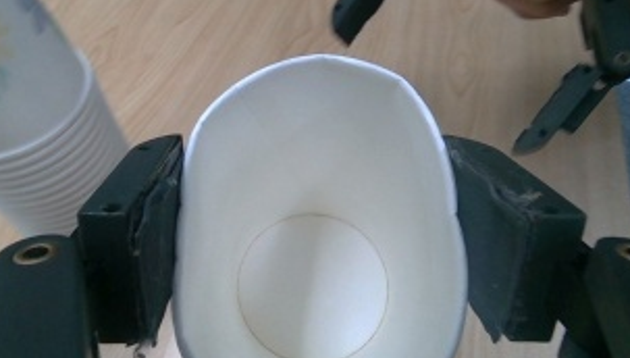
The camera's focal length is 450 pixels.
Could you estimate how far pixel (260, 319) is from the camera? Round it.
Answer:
11 cm
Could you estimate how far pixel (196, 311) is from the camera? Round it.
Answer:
9 cm
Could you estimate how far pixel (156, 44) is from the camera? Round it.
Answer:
35 cm
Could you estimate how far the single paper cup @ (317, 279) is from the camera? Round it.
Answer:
12 cm
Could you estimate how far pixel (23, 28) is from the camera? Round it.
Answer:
15 cm
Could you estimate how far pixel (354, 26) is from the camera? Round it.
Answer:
22 cm
